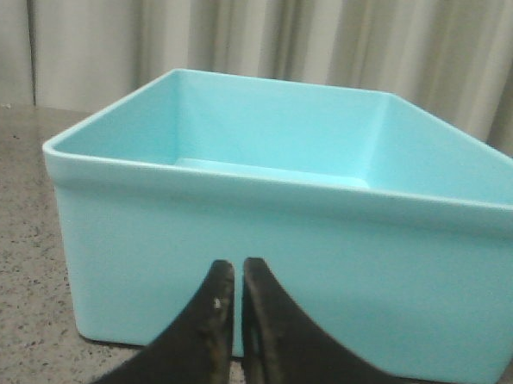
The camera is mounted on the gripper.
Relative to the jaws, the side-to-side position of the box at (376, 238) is 6 cm to the right.
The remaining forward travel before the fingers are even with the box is 6 cm.
